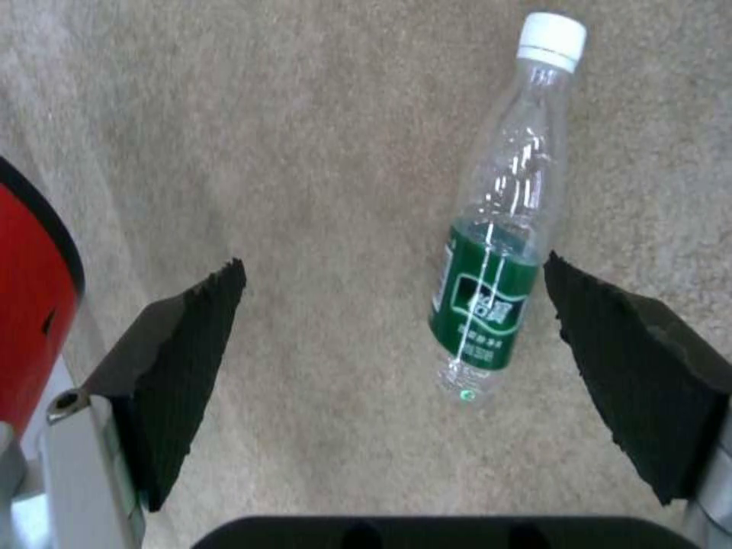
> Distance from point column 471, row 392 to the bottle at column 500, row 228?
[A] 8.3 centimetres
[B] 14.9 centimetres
[A]
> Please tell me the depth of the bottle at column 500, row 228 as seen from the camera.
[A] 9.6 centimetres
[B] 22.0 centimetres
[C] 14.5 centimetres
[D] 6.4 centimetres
[B]
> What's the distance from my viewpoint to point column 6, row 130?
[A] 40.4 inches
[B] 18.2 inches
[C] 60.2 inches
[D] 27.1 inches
[B]
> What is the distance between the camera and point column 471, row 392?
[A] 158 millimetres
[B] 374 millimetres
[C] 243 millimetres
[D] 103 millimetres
[C]
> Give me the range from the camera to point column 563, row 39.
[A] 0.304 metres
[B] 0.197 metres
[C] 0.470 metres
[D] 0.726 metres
[B]
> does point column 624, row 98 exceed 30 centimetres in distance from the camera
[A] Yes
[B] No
[B]
